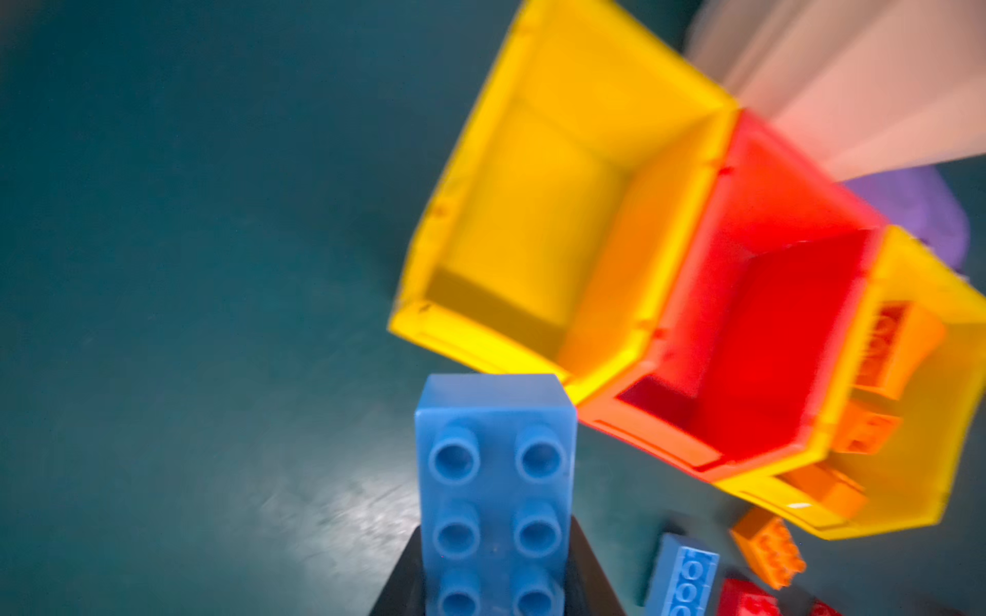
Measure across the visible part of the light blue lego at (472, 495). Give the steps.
Real span: about 3.1 cm
Edge pixels: (419, 495), (572, 495)
Apparent span = 572 - 419 = 153 px
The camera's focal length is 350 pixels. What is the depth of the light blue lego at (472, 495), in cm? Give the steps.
Distance = focal length * real span / apparent span = 350 * 3.1 / 153 = 7.1 cm
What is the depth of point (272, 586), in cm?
21.9
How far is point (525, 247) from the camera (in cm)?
23.9
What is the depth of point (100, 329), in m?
0.197
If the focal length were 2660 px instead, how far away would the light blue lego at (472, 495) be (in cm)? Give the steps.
Distance = focal length * real span / apparent span = 2660 * 3.1 / 153 = 53.9 cm
